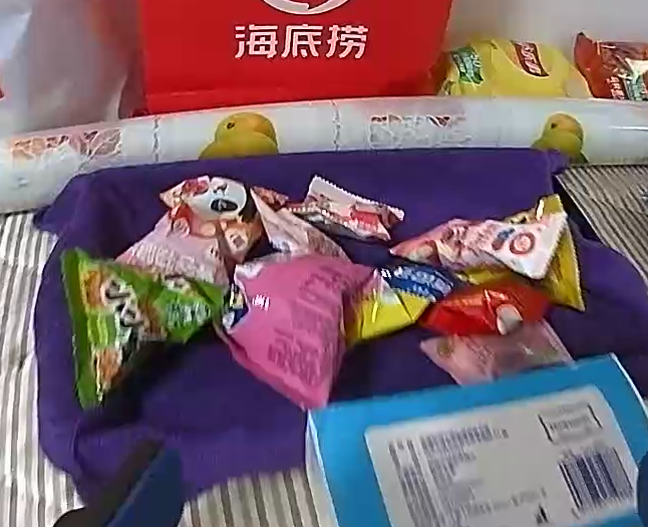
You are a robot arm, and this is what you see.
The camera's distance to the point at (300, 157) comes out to 414 mm.
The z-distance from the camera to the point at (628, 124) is 470 mm.
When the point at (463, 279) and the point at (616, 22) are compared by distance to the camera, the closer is the point at (463, 279).
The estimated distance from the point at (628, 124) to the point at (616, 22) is 193 mm.
